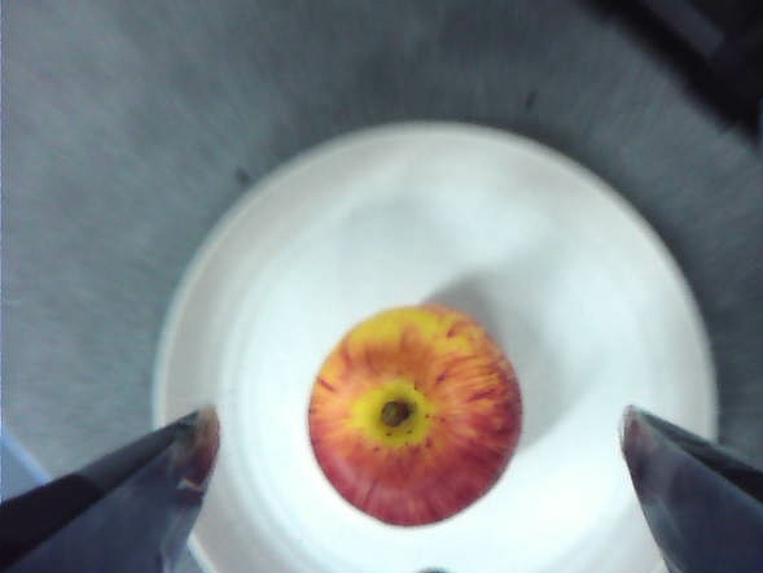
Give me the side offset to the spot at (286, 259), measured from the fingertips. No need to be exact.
Laterally, the spot at (286, 259) lies away from the gripper tips by 56 mm to the left.

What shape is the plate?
The plate is round.

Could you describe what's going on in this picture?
A red and yellow apple sits on a round white plate, seen from above, with the two fingers of an open gripper on either side. The plate rests on a dark grey surface, and part of something black shows in the top right corner.

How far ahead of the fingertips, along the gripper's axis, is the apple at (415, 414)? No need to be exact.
The fingertips would draw level with the apple at (415, 414) after a forward move of 30 mm.

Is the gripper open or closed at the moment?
It is open.

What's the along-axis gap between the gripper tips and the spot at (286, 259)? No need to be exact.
The spot at (286, 259) lies ahead of the gripper tips, along the gripper axis, by 116 mm.

